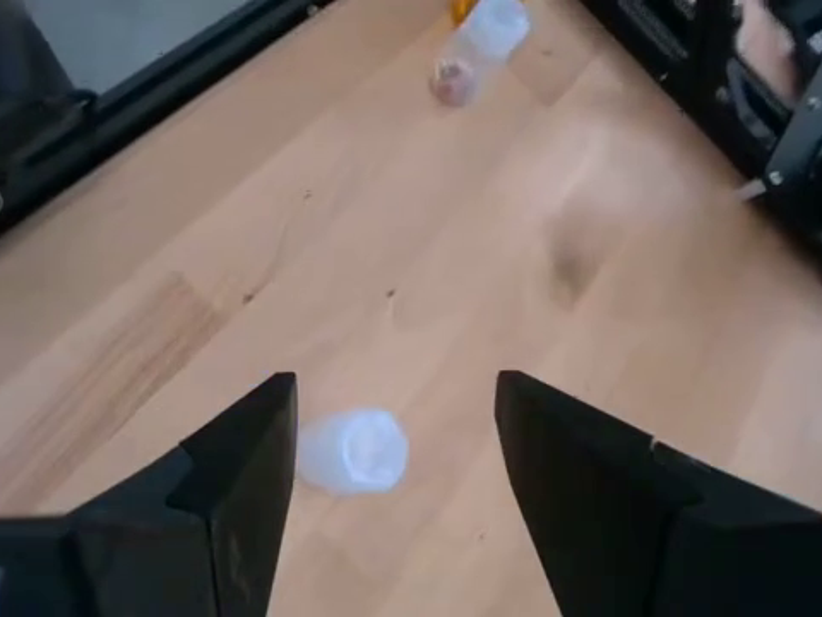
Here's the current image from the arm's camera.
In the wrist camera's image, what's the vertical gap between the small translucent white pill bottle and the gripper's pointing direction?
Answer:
down 2.8 inches
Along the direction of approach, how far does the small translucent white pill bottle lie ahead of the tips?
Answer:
about 3.3 inches
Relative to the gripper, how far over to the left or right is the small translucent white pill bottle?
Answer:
left 0.4 inches
